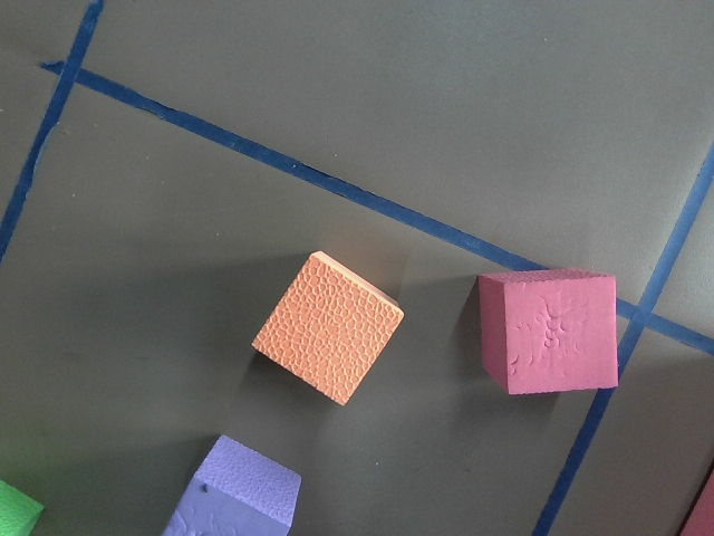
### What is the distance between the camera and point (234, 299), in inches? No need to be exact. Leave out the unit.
13

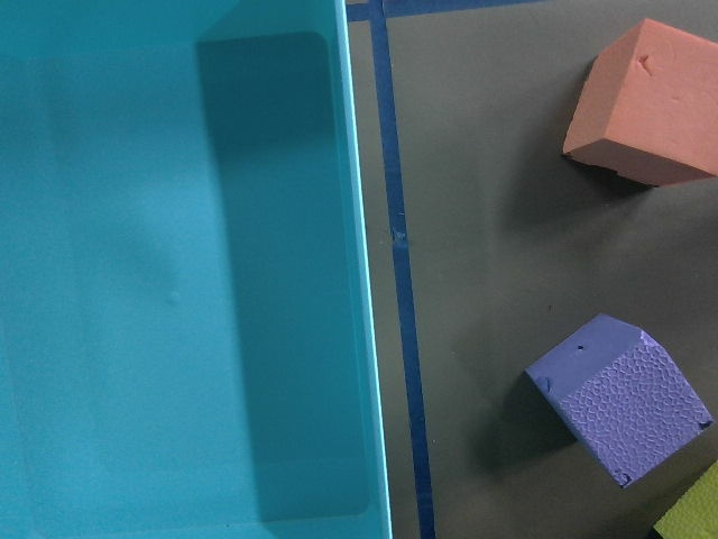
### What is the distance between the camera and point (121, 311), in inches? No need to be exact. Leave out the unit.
13

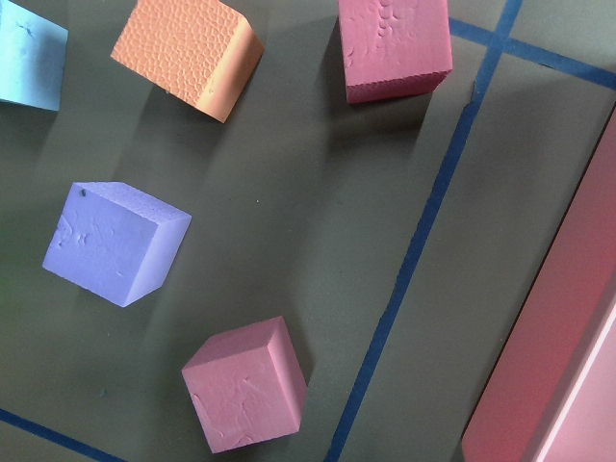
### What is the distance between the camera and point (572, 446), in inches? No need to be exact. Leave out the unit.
13

